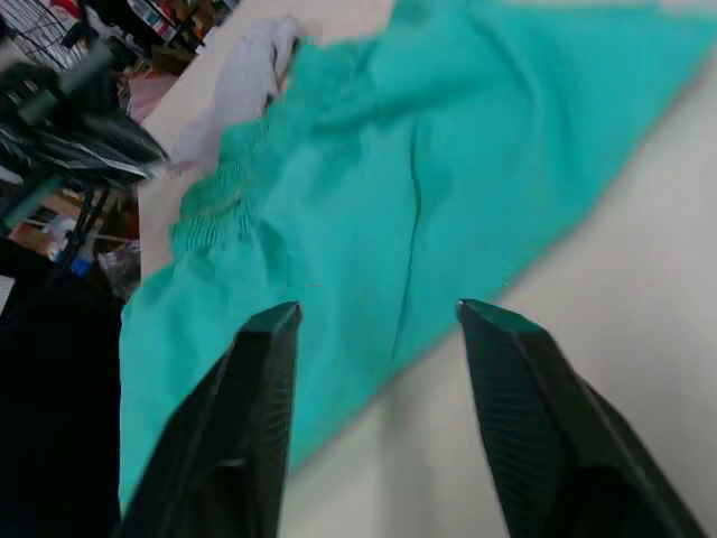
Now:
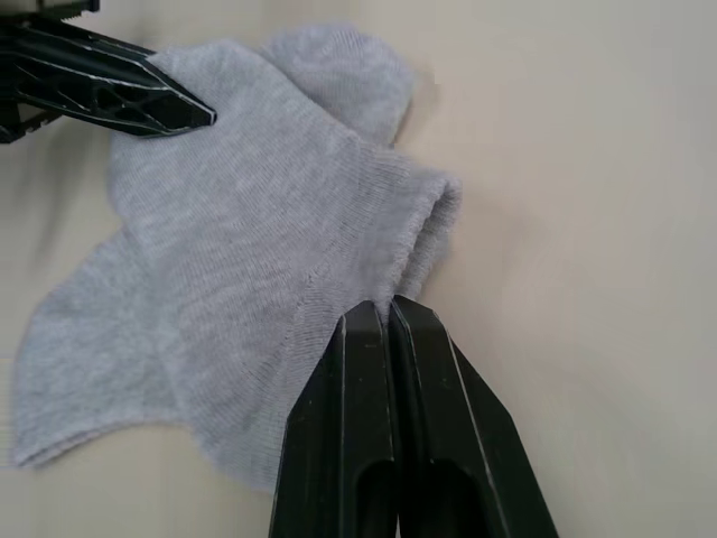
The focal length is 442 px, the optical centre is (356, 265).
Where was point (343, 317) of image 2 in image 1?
on the gripper
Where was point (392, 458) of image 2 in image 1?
on the gripper
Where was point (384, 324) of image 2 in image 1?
on the gripper
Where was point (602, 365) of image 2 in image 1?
out of view
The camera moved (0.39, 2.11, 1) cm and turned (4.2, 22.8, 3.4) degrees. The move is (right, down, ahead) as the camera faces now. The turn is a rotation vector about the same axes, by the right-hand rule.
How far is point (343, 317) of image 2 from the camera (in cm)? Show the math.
Match in image 1: it moves with the camera, so can't triangulate
Estimated depth ≈ 8.3 cm
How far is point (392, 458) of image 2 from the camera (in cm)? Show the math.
Match in image 1: it moves with the camera, so can't triangulate
Estimated depth ≈ 5.5 cm
